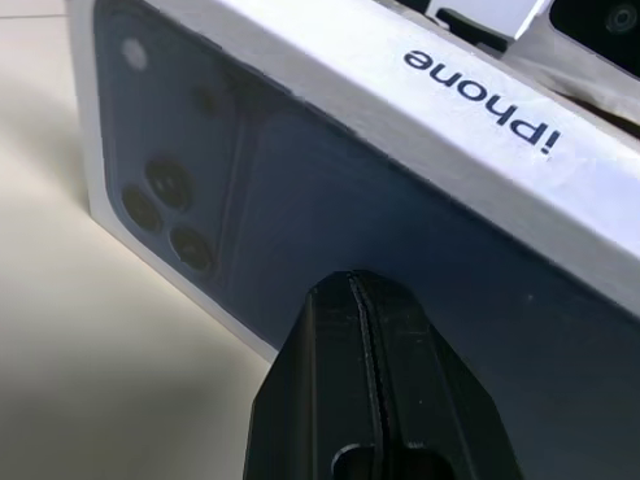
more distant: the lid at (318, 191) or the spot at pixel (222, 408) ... The spot at pixel (222, 408).
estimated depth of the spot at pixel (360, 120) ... 8.6 cm.
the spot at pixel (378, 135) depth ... 8.5 cm.
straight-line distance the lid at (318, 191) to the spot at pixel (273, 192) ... 1.1 cm.
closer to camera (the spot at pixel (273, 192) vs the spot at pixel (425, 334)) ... The spot at pixel (425, 334).
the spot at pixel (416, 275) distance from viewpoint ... 9.4 cm.
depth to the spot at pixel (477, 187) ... 8.1 cm.
